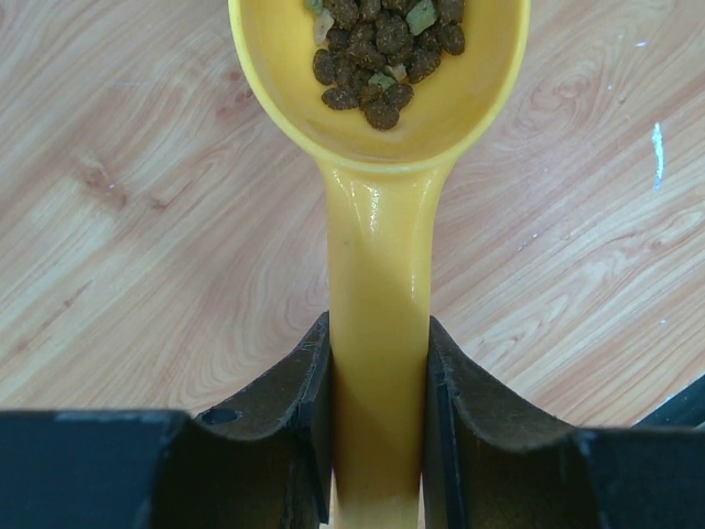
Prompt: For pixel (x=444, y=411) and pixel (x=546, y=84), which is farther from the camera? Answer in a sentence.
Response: Between pixel (x=546, y=84) and pixel (x=444, y=411), the one that lies farther from the camera is pixel (x=546, y=84).

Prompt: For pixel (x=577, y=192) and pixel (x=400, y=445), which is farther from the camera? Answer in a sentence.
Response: Between pixel (x=400, y=445) and pixel (x=577, y=192), the one that lies farther from the camera is pixel (x=577, y=192).

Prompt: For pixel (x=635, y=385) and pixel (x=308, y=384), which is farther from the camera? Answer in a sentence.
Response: Between pixel (x=308, y=384) and pixel (x=635, y=385), the one that lies farther from the camera is pixel (x=635, y=385).

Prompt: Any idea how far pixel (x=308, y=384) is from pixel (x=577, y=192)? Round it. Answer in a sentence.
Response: A string stretched from pixel (x=308, y=384) to pixel (x=577, y=192) would measure 20 cm.

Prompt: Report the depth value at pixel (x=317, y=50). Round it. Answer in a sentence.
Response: From the lens, pixel (x=317, y=50) is about 11 cm away.

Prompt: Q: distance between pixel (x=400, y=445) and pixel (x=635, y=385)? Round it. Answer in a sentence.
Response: In the real scene, pixel (x=400, y=445) and pixel (x=635, y=385) are separated by 20 cm, point to point.

